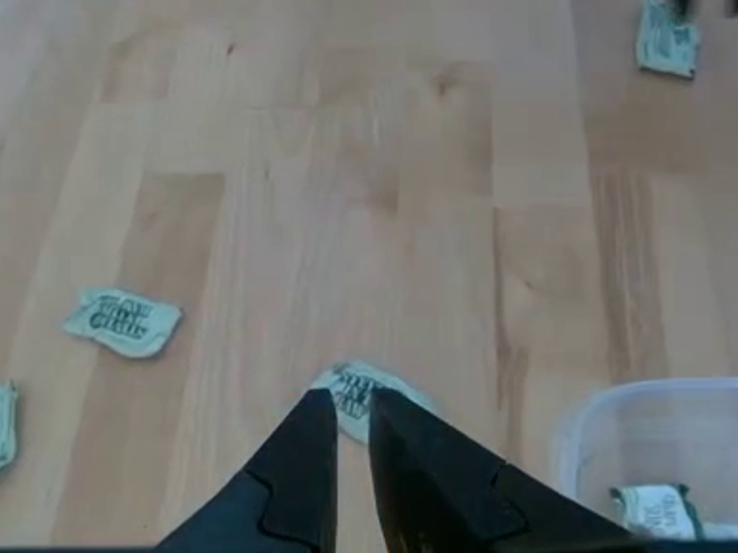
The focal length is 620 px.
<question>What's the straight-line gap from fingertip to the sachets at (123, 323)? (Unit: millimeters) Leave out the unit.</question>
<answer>218</answer>
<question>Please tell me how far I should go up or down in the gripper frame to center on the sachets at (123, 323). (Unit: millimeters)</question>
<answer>down 59</answer>
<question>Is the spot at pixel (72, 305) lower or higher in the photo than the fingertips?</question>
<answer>higher</answer>
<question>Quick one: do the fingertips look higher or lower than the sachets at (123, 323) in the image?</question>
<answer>lower</answer>
